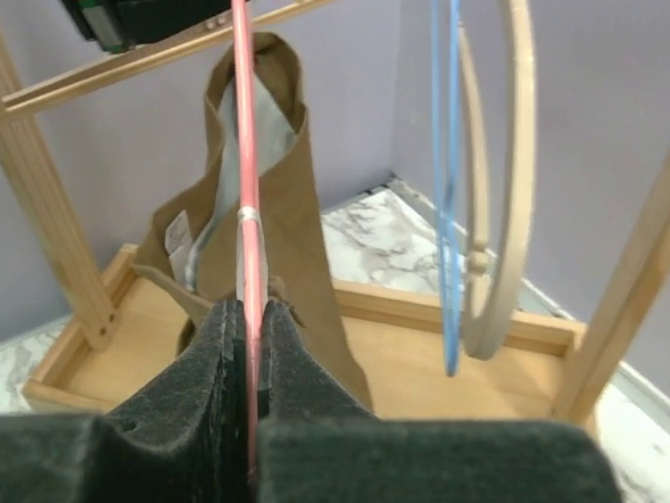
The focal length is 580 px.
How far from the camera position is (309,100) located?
77.8 centimetres

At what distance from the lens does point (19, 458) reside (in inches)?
1.22

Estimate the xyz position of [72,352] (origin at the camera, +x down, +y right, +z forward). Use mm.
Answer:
(117, -305, 642)

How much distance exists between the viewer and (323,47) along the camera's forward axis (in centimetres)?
73.9

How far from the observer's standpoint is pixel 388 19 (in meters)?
0.77

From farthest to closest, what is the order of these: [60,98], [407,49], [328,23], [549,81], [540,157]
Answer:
[407,49], [328,23], [540,157], [549,81], [60,98]

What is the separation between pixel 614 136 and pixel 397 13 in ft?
1.12

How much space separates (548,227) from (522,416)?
22.2cm

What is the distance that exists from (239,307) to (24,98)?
0.32 metres

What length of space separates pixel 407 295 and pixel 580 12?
337 millimetres

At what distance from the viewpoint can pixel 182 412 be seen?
0.253 ft

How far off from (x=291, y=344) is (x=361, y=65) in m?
0.74

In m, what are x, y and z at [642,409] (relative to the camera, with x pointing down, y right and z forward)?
(0.166, 0.322, 0.640)

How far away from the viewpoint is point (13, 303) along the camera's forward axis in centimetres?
70.7

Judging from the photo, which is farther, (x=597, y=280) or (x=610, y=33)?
(x=597, y=280)

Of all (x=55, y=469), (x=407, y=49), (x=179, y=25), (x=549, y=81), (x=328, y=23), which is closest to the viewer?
(x=55, y=469)

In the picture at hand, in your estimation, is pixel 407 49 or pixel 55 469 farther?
pixel 407 49

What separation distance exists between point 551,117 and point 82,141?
51.7 centimetres

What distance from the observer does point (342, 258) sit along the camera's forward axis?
0.80 metres

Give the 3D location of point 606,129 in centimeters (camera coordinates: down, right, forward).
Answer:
(-11.9, 26.1, 58.0)

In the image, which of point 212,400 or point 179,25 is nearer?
point 212,400

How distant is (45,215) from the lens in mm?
540

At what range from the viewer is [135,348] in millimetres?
677
